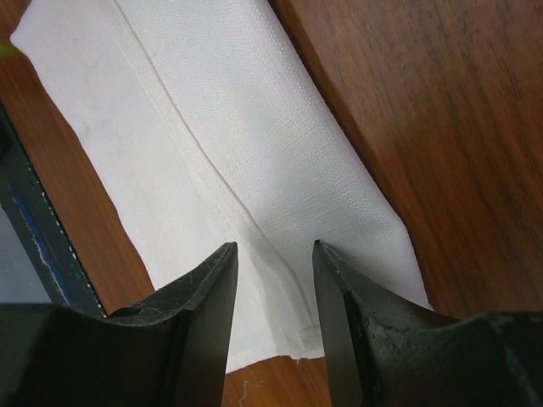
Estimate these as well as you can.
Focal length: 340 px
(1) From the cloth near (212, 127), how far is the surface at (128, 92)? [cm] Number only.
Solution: 6.4
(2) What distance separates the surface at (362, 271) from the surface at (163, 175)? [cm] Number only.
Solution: 12.0
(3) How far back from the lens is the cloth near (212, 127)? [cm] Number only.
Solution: 15.6
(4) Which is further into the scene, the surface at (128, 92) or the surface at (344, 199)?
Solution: surface at (128, 92)
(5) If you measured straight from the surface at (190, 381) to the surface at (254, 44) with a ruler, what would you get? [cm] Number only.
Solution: 11.6
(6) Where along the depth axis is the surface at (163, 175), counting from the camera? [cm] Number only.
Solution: 18.7
